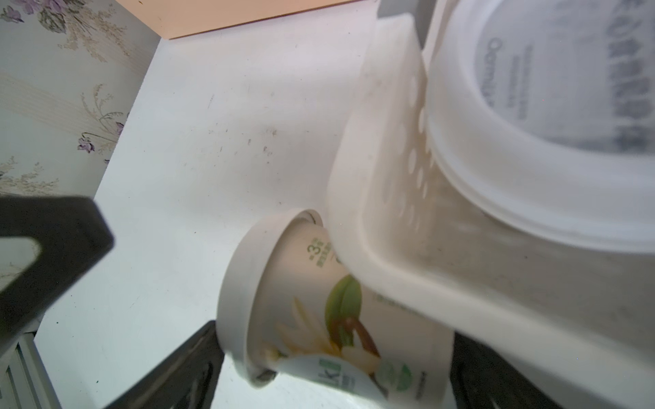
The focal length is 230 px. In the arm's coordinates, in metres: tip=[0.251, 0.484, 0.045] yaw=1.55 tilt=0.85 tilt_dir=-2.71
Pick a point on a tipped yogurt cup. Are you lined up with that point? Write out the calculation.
Tipped yogurt cup: pixel (319, 318)
Spot straight below the gripper: (331, 333)
Error right in the picture ~ 0.008 m (measured parallel to the ground, though from here the point appears left of the landing spot)
Error up in the picture ~ 0.009 m
Picture right, in the arm's axes = (cos(yaw), sin(yaw)) = (cos(1.55), sin(1.55)) = (0.021, 1.000)
Picture up, in the arm's axes = (-sin(yaw), cos(yaw)) = (-1.000, 0.021)
Move = error right * picture right + error up * picture up = 0.008 * (0.021, 1.000) + 0.009 * (-1.000, 0.021) = (-0.009, 0.008) m
Goal = tip + move = (0.251, 0.484) + (-0.009, 0.008) = (0.242, 0.492) m
Length of the move = sqrt((-0.009)**2 + 0.008**2) = 0.012 m
Lined up (within 0.02 m)? 0.012 < 0.02, so yes
